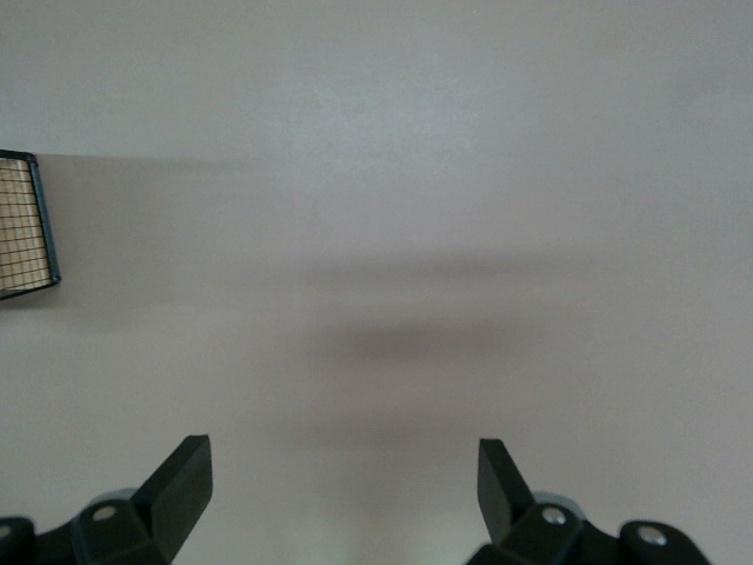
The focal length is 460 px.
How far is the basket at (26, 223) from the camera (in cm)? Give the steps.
Actual size ≈ 16.2 cm
Opposite edges: (30, 153), (30, 292)
Apparent size = 292 - 153 = 139 px
Depth = focal length · actual size / apparent size = 460 · 16.2 / 139 = 53.6 cm
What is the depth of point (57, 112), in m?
0.52
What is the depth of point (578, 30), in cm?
48.0
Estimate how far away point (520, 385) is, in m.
0.57
